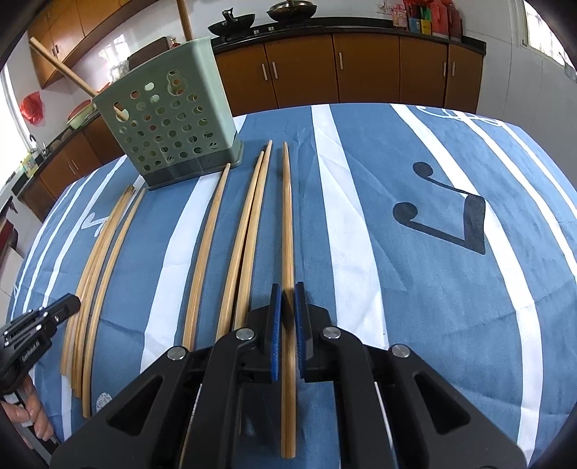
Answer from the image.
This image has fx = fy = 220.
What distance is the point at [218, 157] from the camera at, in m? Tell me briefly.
The point at [218, 157] sits about 0.219 m away.
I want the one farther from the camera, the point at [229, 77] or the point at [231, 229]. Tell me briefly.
The point at [229, 77] is further.
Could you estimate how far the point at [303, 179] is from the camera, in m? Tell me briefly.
About 0.196 m.
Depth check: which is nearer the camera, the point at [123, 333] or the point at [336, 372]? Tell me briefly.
Should be the point at [336, 372].
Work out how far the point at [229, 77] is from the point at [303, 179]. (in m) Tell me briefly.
Straight line: 1.240 m.
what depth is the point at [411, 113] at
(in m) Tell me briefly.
About 0.268 m from the camera.
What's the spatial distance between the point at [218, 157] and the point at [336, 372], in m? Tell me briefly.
0.221 m
